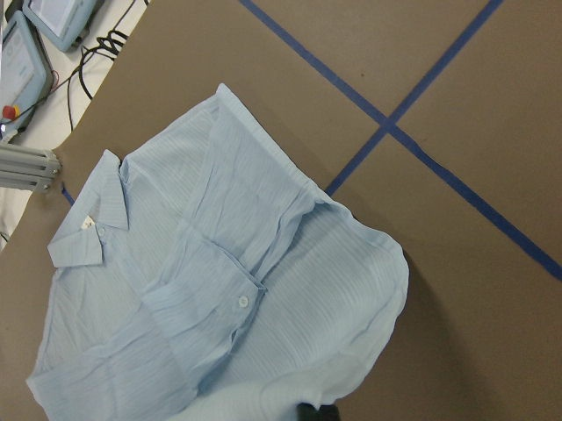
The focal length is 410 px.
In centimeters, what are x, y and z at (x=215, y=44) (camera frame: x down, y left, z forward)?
(-21.2, 8.5, 52.1)

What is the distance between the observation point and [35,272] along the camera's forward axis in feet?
2.242

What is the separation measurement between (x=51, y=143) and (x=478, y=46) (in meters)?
0.838

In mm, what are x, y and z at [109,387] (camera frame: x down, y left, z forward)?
(250, 243, 569)

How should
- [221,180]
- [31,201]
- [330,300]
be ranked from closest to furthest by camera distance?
[330,300]
[221,180]
[31,201]

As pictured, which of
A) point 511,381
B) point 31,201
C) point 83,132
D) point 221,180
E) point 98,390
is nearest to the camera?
point 511,381

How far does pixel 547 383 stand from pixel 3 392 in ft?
2.698

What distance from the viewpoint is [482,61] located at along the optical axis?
1.189 ft

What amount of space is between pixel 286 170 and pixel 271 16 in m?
0.192

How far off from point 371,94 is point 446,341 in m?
0.246

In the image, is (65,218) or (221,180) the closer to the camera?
(221,180)

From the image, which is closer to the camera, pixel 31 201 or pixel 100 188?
pixel 100 188

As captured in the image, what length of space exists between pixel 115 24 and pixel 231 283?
23.59 inches

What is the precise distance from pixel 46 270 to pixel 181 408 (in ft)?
1.130

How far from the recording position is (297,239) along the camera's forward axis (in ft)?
1.442

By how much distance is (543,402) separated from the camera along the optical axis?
0.321 meters

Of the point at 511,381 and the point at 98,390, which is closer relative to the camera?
the point at 511,381

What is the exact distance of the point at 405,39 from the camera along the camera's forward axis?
0.399 m

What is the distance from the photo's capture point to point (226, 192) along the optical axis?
493 mm

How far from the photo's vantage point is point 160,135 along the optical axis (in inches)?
22.02

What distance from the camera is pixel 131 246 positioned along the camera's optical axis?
22.48 inches

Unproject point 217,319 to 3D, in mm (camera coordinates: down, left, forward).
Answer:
(132, 77, 483)

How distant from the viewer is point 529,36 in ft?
1.133
